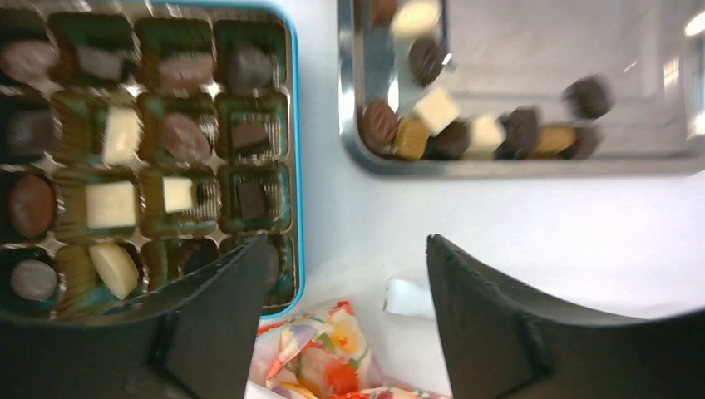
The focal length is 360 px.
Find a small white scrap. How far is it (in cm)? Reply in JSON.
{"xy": [407, 298], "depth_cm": 27.4}
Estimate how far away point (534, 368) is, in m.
0.063
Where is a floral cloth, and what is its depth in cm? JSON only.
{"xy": [324, 358], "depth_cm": 25.2}
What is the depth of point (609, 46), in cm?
31.1
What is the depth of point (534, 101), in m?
0.297
